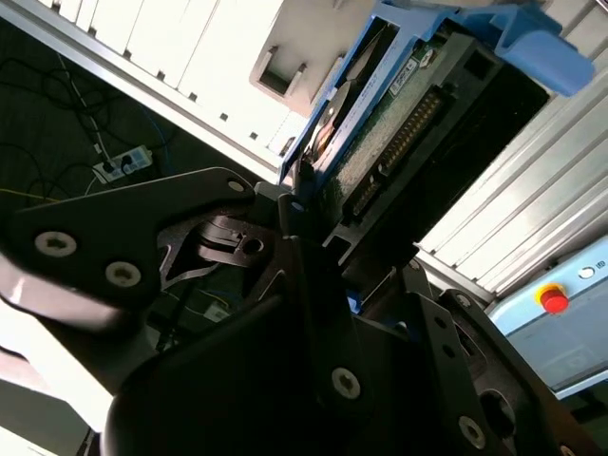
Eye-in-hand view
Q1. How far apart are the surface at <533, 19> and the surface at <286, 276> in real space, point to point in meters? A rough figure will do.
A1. roughly 0.08 m

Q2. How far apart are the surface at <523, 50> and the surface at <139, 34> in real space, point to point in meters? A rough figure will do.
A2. roughly 0.41 m

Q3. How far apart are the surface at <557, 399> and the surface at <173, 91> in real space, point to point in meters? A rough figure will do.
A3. roughly 0.43 m

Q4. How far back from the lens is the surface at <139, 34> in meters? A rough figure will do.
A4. About 0.39 m.

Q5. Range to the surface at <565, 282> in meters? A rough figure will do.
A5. It's roughly 0.47 m from the lens.

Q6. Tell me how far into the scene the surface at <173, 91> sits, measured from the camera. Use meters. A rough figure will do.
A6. About 0.42 m.

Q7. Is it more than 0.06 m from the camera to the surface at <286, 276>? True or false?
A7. True.

